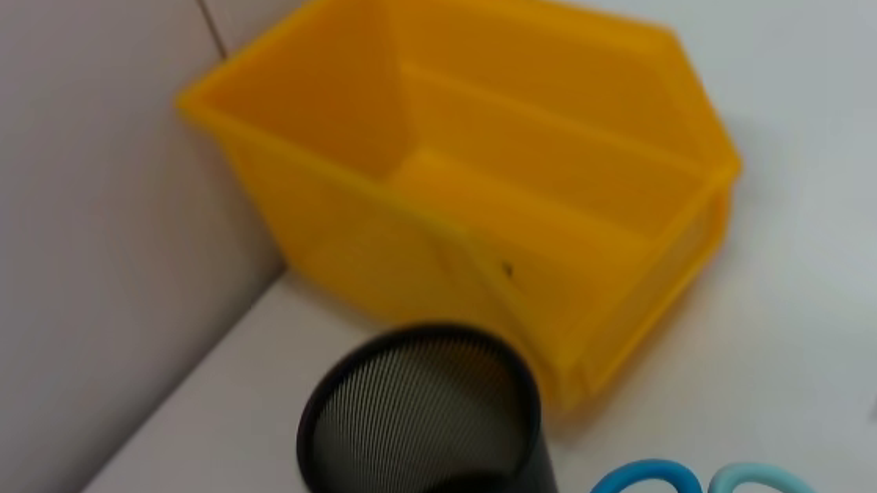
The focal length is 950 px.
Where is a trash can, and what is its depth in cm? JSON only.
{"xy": [473, 208], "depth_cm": 54.3}
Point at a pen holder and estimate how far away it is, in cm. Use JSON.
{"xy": [432, 481], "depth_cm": 40.7}
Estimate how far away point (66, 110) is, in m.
0.41
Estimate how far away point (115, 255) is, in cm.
45.0
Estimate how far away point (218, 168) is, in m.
0.49
